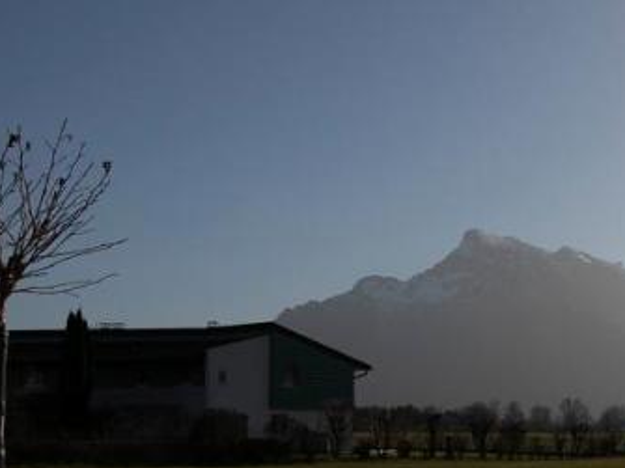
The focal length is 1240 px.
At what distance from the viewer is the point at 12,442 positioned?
205 ft

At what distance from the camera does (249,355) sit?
83577mm

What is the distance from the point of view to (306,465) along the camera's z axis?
6407 centimetres

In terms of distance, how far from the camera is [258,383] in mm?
84341

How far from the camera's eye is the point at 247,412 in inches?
3265

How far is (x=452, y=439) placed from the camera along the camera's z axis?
251 feet

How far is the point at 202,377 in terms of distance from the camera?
3157 inches
